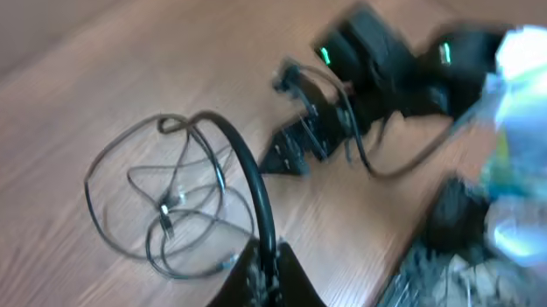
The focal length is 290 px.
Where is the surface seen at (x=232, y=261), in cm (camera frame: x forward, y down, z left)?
(46.4, 17.8, 6.7)

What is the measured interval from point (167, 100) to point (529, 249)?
0.582m

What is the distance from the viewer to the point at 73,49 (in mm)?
528

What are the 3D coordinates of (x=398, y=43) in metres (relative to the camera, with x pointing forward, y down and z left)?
(0.298, -0.116, -0.132)

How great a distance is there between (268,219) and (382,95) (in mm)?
263

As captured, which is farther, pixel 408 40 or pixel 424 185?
pixel 408 40

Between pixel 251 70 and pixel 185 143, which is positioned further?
pixel 251 70

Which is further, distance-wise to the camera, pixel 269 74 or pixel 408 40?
pixel 408 40

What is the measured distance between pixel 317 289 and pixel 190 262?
216mm

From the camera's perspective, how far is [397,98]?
28.7 cm

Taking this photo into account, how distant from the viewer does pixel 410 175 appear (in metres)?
0.582

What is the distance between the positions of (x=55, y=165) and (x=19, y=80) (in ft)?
0.570

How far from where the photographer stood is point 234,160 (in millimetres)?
521

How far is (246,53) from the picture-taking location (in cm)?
59.7

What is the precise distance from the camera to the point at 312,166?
546 millimetres

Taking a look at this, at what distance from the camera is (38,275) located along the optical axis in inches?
16.14

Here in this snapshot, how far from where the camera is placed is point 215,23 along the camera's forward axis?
1.994 ft
